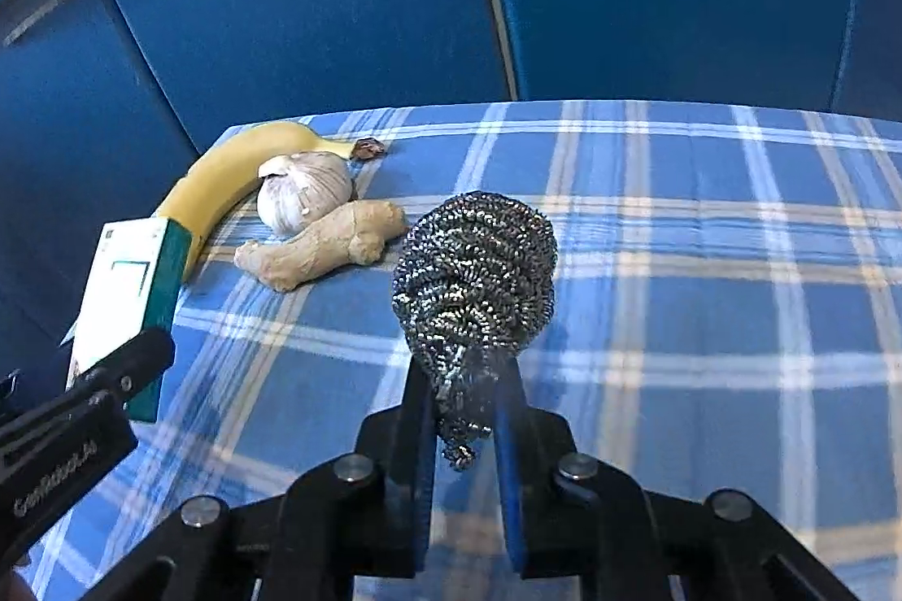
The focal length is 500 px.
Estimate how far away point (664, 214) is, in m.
0.218
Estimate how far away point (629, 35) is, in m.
0.481
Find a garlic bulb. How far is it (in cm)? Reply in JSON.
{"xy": [304, 192], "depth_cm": 24.6}
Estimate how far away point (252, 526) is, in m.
0.063
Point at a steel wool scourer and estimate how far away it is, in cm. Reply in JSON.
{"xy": [476, 274], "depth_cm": 11.2}
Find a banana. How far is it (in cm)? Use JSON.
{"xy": [223, 192], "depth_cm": 28.9}
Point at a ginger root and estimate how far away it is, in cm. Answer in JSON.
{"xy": [322, 245], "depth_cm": 23.1}
